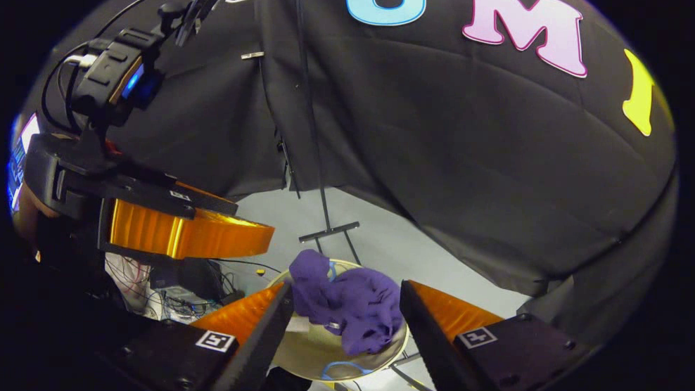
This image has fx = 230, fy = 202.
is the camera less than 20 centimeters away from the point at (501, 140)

no

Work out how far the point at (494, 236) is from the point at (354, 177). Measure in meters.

0.667 meters

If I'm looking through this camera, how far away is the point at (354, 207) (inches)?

Roughly 42.1 inches from the viewpoint.

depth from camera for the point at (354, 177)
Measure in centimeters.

Looks like 102.4 centimeters.

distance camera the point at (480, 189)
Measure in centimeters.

Around 63.7 centimeters.

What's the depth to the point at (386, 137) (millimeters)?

Depth: 768 millimeters.

